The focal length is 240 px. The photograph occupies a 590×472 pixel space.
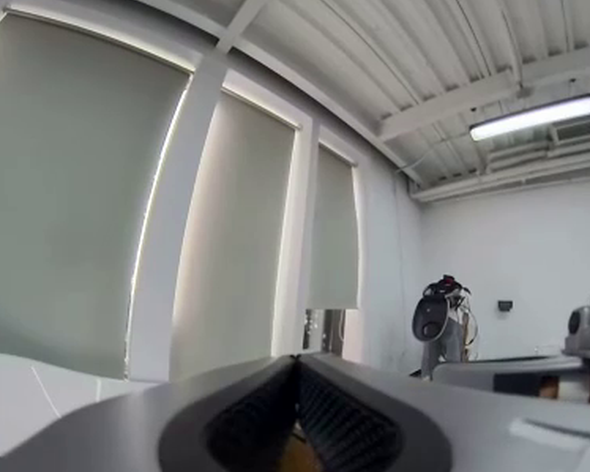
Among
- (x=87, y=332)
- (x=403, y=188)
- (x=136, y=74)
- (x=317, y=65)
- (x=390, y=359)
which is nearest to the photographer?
(x=87, y=332)

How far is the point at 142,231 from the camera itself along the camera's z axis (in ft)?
3.91

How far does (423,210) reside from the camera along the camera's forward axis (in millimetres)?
3192

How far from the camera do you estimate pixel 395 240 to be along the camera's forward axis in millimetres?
2539

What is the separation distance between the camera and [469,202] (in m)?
2.69

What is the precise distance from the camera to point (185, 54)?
1304mm

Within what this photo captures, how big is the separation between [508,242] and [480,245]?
34.8 cm

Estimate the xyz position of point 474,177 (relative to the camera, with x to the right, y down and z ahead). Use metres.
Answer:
(2.081, -0.698, 2.349)

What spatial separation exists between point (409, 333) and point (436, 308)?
1027mm

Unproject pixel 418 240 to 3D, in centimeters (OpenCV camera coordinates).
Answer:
(165.9, 5.6, 297.2)

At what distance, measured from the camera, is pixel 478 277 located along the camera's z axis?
7.930 feet

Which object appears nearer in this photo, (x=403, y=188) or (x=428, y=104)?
(x=428, y=104)

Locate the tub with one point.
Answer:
(13,393)

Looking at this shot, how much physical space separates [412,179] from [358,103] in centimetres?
146.7

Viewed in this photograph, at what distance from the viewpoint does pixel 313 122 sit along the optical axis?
6.256 ft

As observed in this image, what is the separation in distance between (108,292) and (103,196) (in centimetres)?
50.7

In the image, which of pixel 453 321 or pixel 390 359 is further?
pixel 390 359

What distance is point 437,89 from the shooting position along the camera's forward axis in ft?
5.52
